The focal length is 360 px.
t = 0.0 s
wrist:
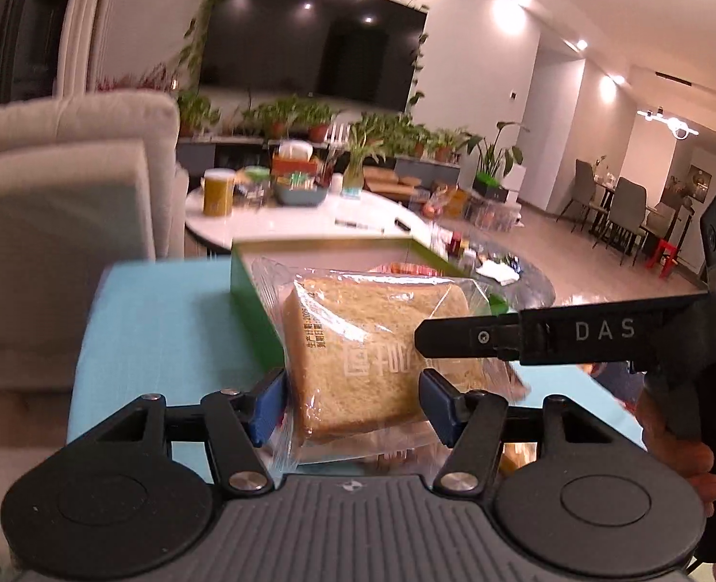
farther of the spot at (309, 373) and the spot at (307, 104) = The spot at (307, 104).
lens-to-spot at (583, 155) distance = 12 feet.
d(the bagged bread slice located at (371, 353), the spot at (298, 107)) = 8 feet.
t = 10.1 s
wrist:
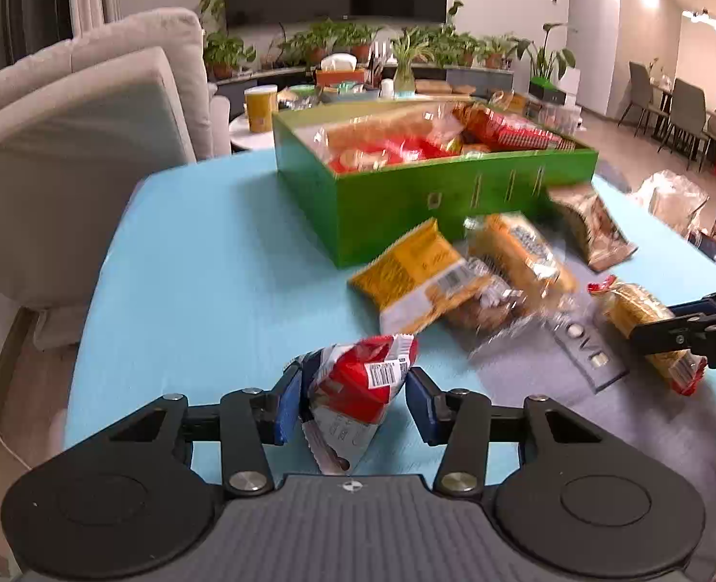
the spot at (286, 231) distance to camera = 1 foot.
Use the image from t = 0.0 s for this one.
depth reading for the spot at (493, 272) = 4 feet.
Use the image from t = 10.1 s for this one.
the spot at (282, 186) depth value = 1 foot.
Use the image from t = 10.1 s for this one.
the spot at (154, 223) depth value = 1 foot.
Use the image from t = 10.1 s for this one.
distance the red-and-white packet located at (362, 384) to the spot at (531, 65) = 11 feet.
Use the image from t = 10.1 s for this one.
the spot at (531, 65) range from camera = 8 feet.
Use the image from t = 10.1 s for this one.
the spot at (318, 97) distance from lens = 3 feet.
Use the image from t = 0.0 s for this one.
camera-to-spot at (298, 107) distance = 7 feet.
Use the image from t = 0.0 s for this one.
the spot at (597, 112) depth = 12 feet.
